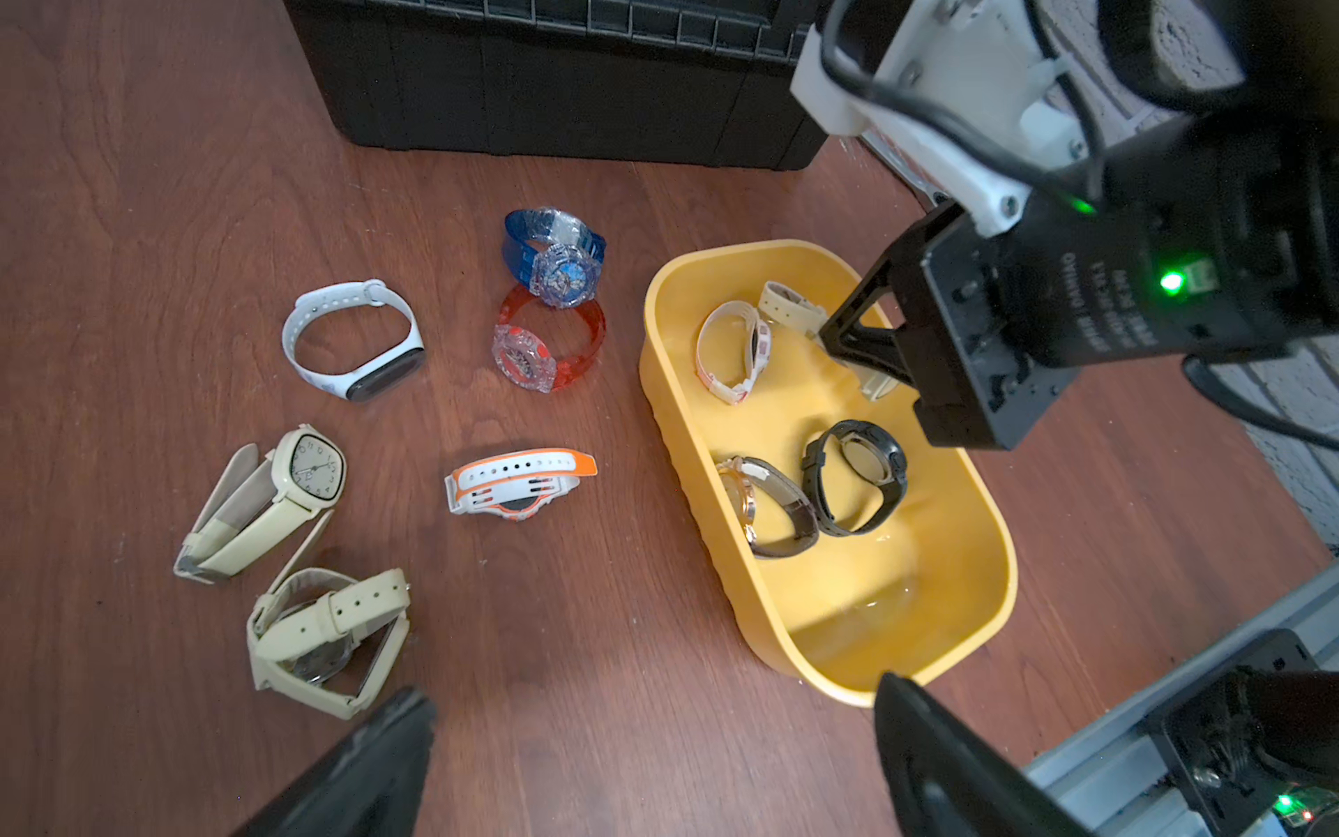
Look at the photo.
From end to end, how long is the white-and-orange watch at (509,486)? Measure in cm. 7.4 cm
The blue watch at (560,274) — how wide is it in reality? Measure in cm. 6.0 cm
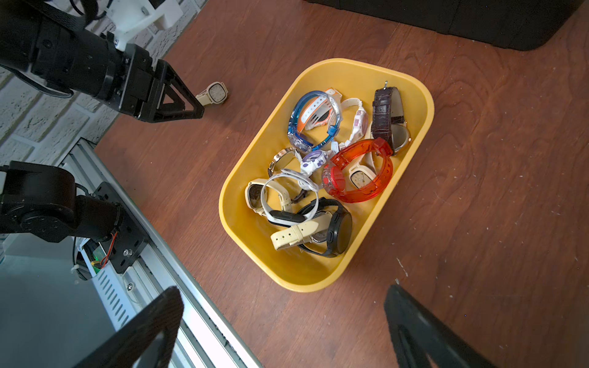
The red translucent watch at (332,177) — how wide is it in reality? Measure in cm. 8.1 cm
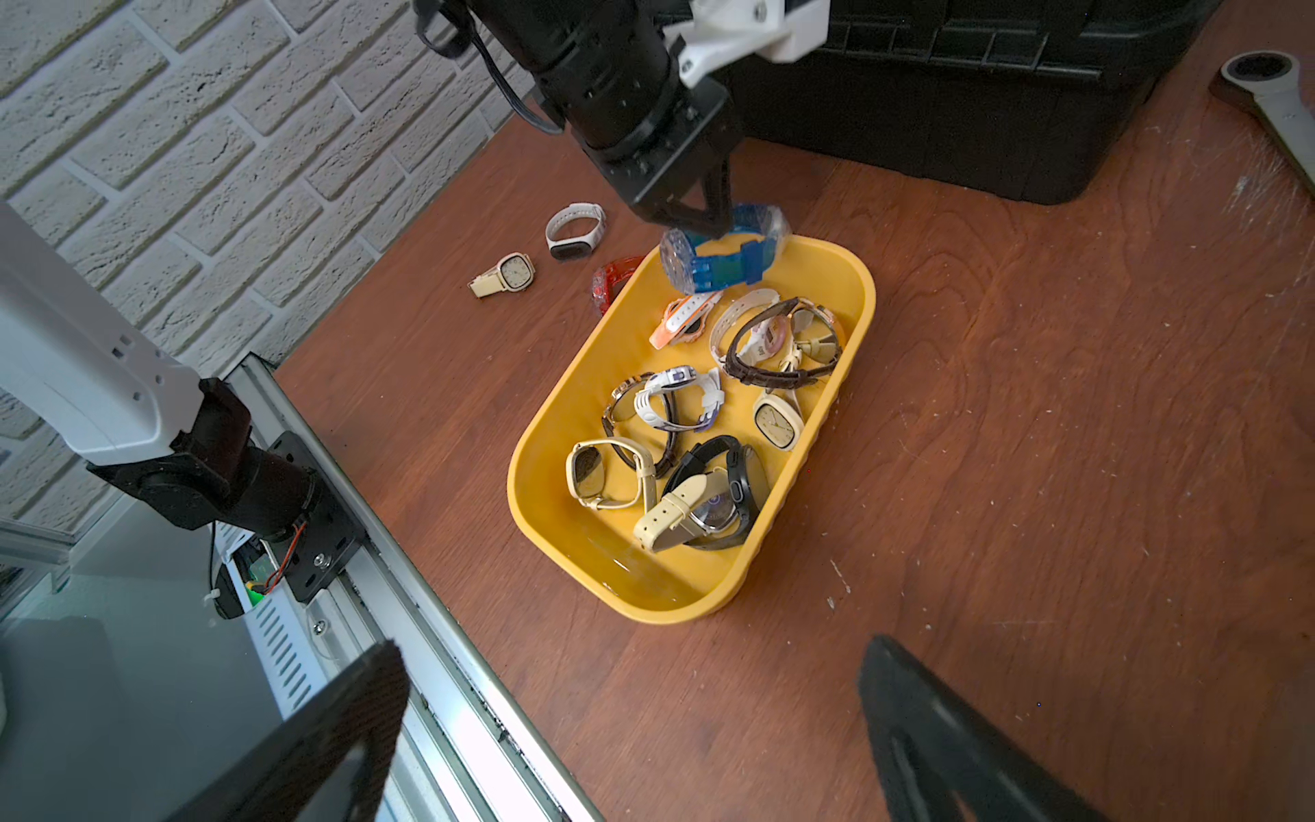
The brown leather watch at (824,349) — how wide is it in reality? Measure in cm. 7.9 cm
